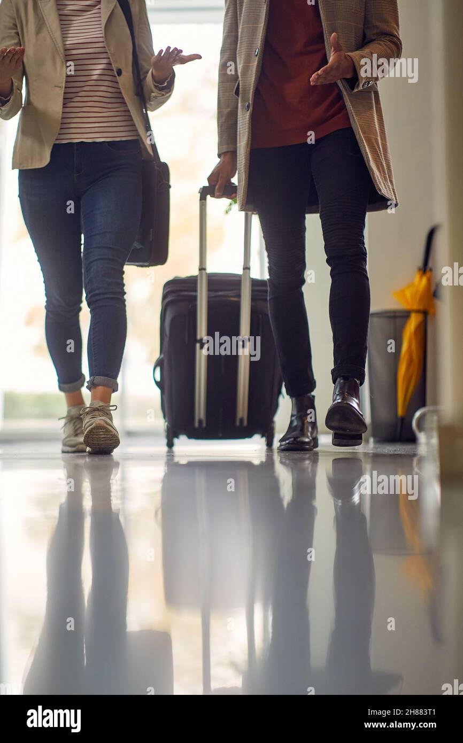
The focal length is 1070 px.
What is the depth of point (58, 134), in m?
3.640
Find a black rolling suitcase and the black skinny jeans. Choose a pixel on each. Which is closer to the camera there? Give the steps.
Black rolling suitcase: pixel (215, 373), depth ≈ 425.0 cm
Black skinny jeans: pixel (341, 248), depth ≈ 331.8 cm
Compare the depths: 331.8 < 425.0
Closer to the camera: black skinny jeans
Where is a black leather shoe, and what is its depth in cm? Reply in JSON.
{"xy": [346, 413], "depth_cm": 315.9}
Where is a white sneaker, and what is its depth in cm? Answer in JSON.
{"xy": [99, 428], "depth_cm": 337.7}
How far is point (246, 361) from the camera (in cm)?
417.5
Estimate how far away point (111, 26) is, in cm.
367.1
